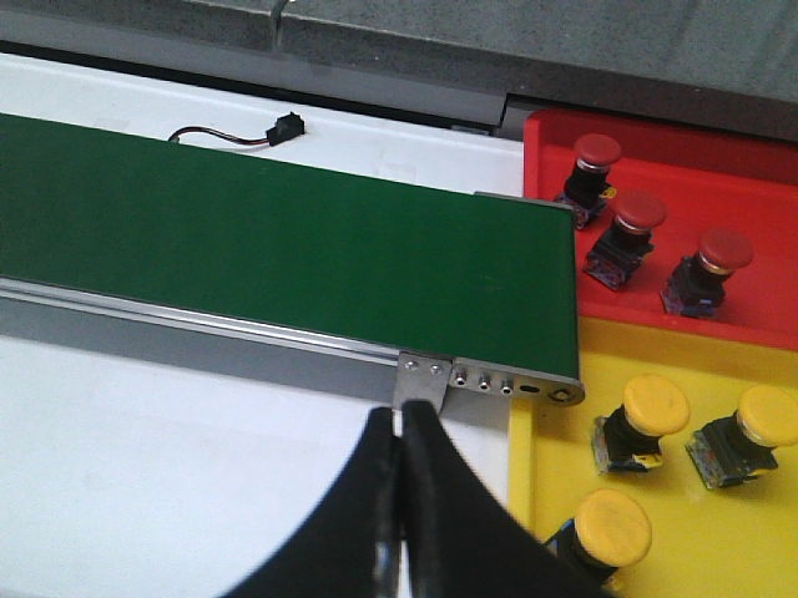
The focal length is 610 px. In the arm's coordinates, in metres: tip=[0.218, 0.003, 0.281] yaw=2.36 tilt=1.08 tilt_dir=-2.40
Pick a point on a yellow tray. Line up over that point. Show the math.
Yellow tray: pixel (727, 541)
Where the gripper would land: below the picture
Offset right in the picture ≈ 0.220 m
Offset up in the picture ≈ 0.079 m
Picture right, in the arm's axes = (cos(yaw), sin(yaw)) = (cos(2.36), sin(2.36)) = (-0.710, 0.704)
Picture up, in the arm's axes = (-sin(yaw), cos(yaw)) = (-0.704, -0.710)
Move = offset right * picture right + offset up * picture up = 0.220 * (-0.710, 0.704) + 0.079 * (-0.704, -0.710) = (-0.212, 0.099) m
Goal = tip + move = (0.218, 0.003) + (-0.212, 0.099) = (0.006, 0.102) m
Distance to move = sqrt((-0.212)^2 + 0.099^2) = 0.234 m
Already lined up (within 0.02 m)? 0.234 >= 0.02, so no
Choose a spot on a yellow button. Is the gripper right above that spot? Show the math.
Yellow button: pixel (614, 526)
Where the gripper would land: below the picture
Offset right in the picture ≈ 0.119 m
Offset up in the picture ≈ 0.059 m
Picture right, in the arm's axes = (cos(yaw), sin(yaw)) = (cos(2.36), sin(2.36)) = (-0.710, 0.704)
Picture up, in the arm's axes = (-sin(yaw), cos(yaw)) = (-0.704, -0.710)
Move = offset right * picture right + offset up * picture up = 0.119 * (-0.710, 0.704) + 0.059 * (-0.704, -0.710) = (-0.126, 0.042) m
Goal = tip + move = (0.218, 0.003) + (-0.126, 0.042) = (0.092, 0.045) m
Distance to move = sqrt((-0.126)^2 + 0.042^2) = 0.133 m
Lined up (within 0.02 m)? 0.133 >= 0.02, so no
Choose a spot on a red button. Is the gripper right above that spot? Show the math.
Red button: pixel (600, 150)
Where the gripper would land: below the picture
Offset right in the picture ≈ 0.177 m
Offset up in the picture ≈ 0.356 m
Picture right, in the arm's axes = (cos(yaw), sin(yaw)) = (cos(2.36), sin(2.36)) = (-0.710, 0.704)
Picture up, in the arm's axes = (-sin(yaw), cos(yaw)) = (-0.704, -0.710)
Move = offset right * picture right + offset up * picture up = 0.177 * (-0.710, 0.704) + 0.356 * (-0.704, -0.710) = (-0.376, -0.128) m
Goal = tip + move = (0.218, 0.003) + (-0.376, -0.128) = (-0.158, -0.125) m
Distance to move = sqrt((-0.376)^2 + (-0.128)^2) = 0.397 m
Lined up (within 0.02 m)? 0.397 >= 0.02, so no
